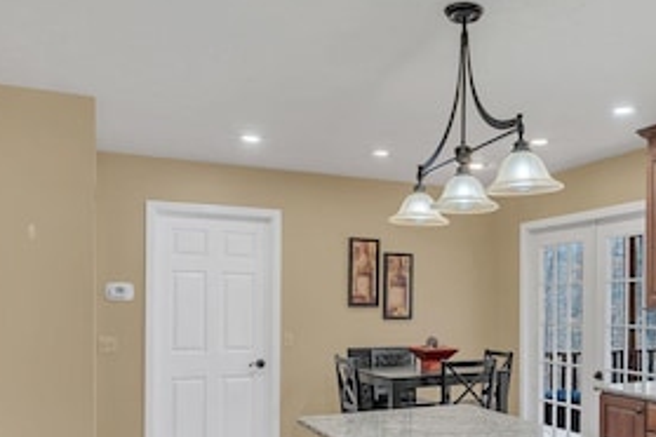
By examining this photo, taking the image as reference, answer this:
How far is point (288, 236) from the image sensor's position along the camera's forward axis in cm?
580

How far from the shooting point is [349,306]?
5.89m

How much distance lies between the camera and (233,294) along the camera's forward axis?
572 cm

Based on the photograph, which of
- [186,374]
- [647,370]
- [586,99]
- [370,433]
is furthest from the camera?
[186,374]

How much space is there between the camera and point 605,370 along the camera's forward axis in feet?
15.7

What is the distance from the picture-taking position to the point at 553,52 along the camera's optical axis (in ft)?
9.77

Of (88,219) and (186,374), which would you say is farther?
(186,374)

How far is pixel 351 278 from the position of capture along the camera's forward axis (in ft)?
19.4

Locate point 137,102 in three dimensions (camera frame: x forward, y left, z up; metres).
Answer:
(4.14, 0.95, 0.58)

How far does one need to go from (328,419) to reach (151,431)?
2.85 metres

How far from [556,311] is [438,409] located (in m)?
2.81

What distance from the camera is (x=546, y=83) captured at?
336 centimetres

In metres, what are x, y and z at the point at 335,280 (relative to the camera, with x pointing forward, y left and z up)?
(5.88, -0.08, -0.52)

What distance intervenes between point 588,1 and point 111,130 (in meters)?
3.22

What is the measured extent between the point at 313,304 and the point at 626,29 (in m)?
3.64

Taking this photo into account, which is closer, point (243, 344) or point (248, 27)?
point (248, 27)

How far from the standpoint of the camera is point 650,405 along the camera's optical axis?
3.40 m

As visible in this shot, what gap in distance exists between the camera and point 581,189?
203 inches

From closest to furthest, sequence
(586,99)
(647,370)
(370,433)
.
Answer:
(370,433)
(586,99)
(647,370)

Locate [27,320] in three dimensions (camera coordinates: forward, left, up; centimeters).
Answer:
(374, 141, -52)

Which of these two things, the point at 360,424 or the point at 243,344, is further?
the point at 243,344

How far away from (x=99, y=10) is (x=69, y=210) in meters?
1.25

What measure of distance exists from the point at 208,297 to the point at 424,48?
10.5 ft
